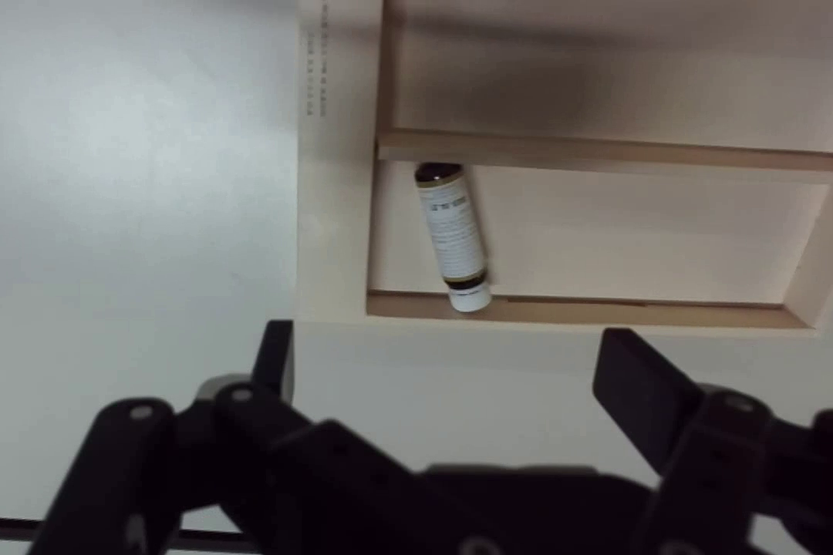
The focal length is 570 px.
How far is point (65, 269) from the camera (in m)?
0.309
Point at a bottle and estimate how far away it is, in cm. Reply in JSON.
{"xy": [440, 179], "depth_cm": 27.3}
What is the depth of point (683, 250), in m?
0.309
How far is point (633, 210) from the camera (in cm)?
29.8
